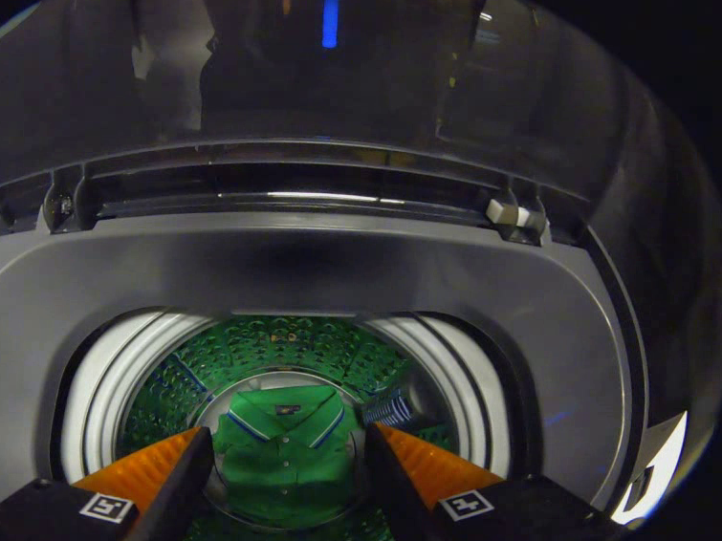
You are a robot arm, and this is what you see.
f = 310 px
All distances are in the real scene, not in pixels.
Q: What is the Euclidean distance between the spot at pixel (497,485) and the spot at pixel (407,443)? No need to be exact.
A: 56 millimeters
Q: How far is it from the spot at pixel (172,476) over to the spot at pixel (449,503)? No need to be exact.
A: 98 millimeters
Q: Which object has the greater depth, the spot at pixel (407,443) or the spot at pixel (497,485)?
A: The spot at pixel (407,443)
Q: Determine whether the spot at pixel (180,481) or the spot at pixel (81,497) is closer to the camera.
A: The spot at pixel (81,497)
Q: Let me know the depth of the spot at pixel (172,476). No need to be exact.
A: 74 millimeters
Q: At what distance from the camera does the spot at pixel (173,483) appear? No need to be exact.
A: 69 millimeters
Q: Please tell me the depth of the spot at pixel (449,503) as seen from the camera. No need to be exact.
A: 64 millimeters
